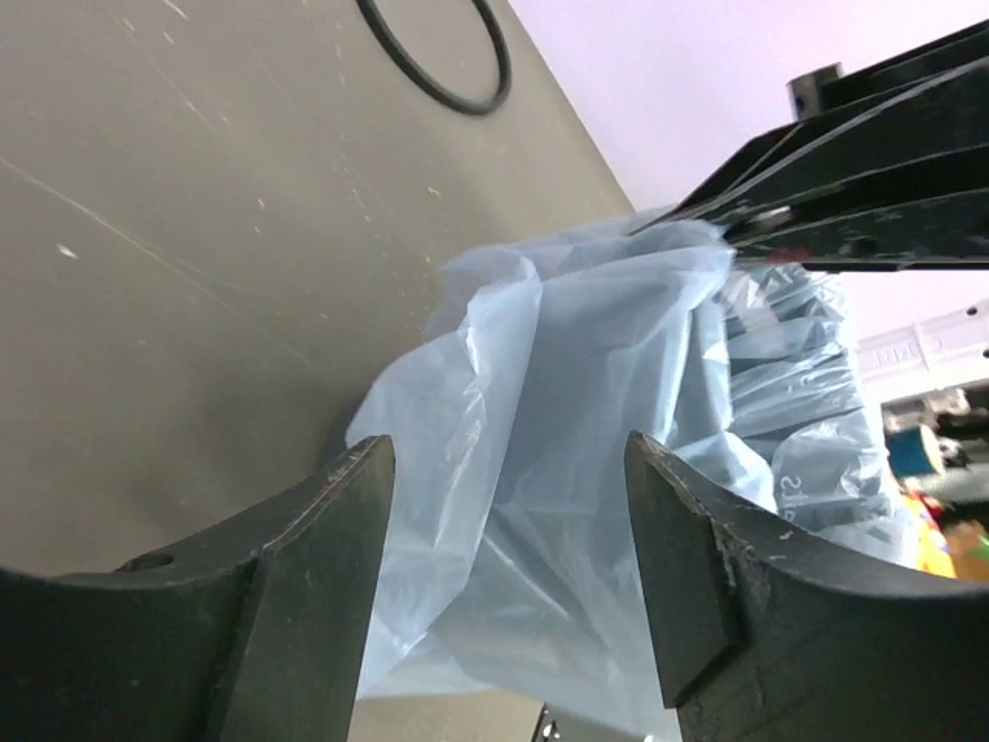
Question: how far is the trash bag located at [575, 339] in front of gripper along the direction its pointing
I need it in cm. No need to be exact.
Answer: 5 cm

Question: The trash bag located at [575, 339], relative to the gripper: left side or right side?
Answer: Right

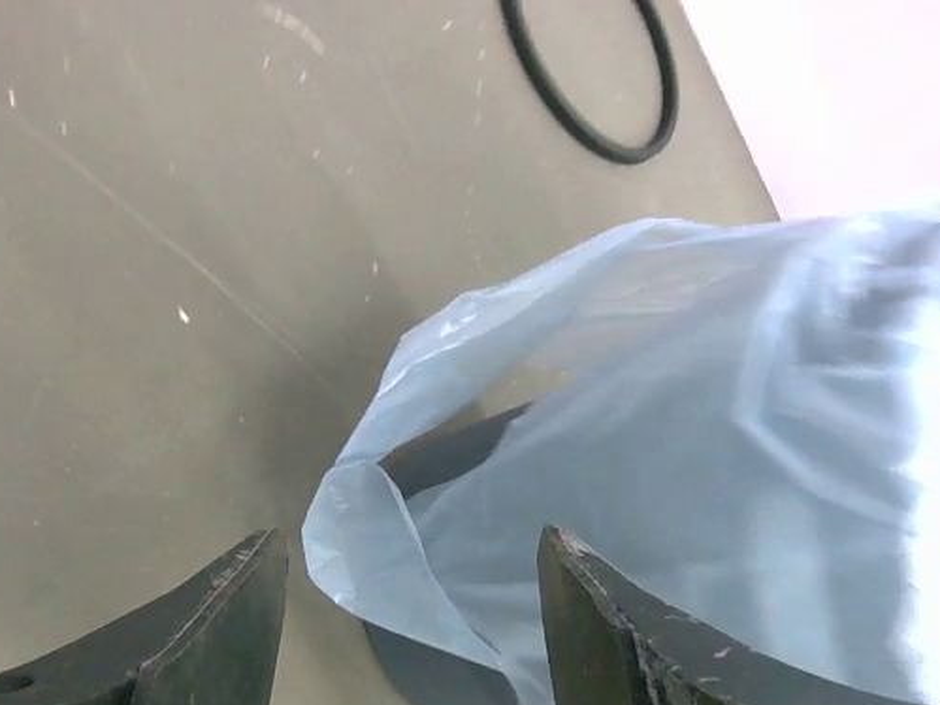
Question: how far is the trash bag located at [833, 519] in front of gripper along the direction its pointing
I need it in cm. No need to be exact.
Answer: 3 cm

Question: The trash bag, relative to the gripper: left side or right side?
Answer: Right

